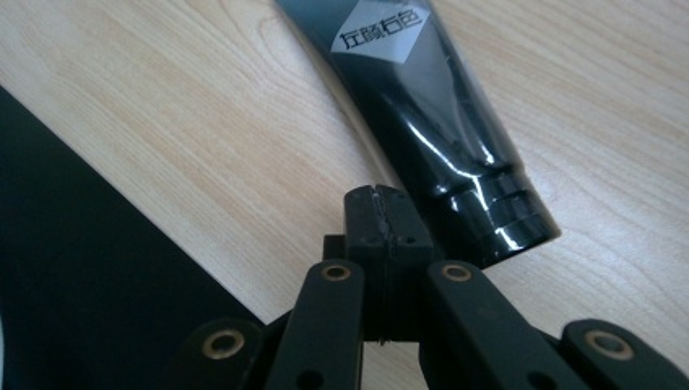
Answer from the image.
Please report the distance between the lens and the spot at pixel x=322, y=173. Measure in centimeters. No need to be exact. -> 15
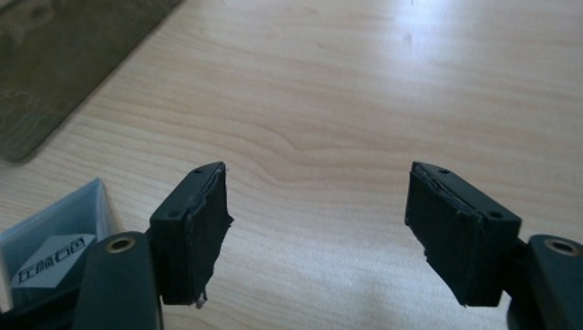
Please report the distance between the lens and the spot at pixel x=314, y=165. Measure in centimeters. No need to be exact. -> 19
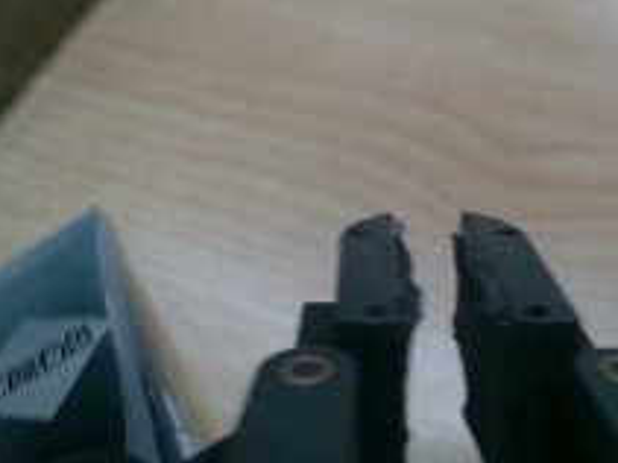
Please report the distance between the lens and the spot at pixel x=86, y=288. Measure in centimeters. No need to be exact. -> 19
